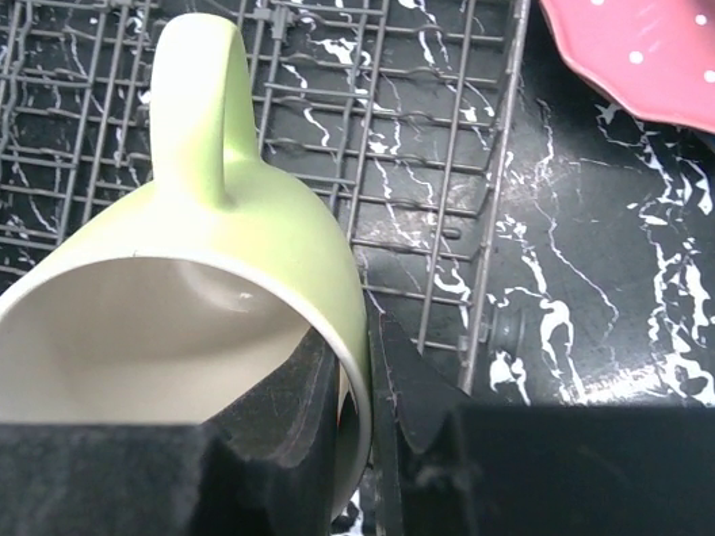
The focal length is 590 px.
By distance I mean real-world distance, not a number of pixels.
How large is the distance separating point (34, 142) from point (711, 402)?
19.16 inches

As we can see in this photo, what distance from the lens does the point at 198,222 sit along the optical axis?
0.365ft

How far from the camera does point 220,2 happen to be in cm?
41.1

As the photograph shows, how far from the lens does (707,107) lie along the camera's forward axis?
32.4 centimetres

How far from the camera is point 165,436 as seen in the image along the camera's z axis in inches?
1.31

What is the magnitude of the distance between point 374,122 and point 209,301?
0.247 metres

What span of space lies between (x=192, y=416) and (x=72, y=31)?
0.361 m

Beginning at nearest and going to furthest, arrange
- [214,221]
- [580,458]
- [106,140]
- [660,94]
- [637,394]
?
1. [580,458]
2. [214,221]
3. [660,94]
4. [637,394]
5. [106,140]

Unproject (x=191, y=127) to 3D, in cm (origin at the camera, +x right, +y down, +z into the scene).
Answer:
(-3.0, -2.5, 10.5)

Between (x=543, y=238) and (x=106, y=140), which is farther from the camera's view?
(x=106, y=140)

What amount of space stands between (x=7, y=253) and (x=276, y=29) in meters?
0.248

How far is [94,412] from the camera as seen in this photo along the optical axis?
14.9 centimetres

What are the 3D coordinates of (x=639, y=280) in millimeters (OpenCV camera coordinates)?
(177, 8, 365)

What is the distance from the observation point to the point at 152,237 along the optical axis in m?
0.105

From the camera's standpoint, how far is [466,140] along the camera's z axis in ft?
1.259

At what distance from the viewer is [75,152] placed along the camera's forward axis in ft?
1.360

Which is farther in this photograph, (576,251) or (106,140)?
(106,140)

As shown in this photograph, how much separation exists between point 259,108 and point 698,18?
0.277 meters

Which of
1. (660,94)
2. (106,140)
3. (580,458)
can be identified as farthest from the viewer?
(106,140)

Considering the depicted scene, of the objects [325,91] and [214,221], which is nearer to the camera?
[214,221]

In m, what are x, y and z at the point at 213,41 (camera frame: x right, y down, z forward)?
(-0.027, -0.042, 0.108)

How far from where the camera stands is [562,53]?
31.5 cm
